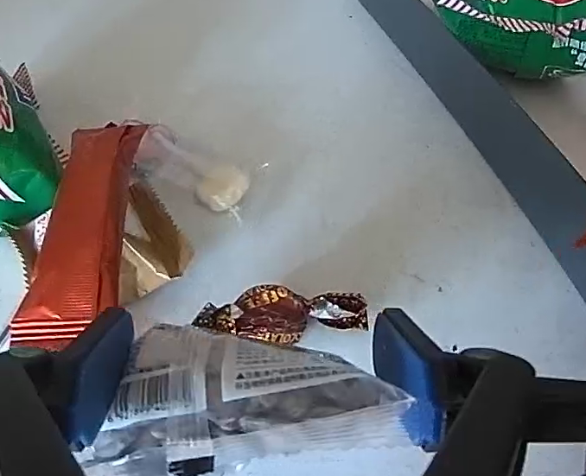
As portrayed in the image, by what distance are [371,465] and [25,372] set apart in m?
0.13

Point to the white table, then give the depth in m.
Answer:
(327, 79), 0.331 m

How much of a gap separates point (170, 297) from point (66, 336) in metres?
0.06

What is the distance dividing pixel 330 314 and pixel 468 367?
11.1cm

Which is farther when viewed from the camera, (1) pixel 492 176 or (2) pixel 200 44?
(2) pixel 200 44

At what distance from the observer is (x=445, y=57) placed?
29.8 cm

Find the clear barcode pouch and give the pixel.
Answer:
(249, 399)

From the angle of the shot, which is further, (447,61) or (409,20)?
(409,20)

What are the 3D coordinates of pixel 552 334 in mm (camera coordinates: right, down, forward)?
(97, 38, 227)

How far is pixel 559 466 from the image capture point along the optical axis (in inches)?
7.50

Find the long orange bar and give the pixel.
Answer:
(85, 235)

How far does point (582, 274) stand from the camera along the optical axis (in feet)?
0.77

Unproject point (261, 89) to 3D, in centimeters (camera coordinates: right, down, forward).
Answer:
(-1.6, -7.6, 32.4)

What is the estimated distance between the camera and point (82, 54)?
0.34 metres

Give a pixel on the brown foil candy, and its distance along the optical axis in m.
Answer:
[279,308], 0.217 m

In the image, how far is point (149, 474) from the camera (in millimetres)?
123

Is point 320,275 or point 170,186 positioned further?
point 170,186

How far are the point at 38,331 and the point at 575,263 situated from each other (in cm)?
19.5

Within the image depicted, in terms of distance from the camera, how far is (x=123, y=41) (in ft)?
1.17

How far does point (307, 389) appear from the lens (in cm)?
12.6

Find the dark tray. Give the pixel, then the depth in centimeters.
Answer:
[474,114], 28.7 centimeters

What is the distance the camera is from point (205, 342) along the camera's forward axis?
138 mm
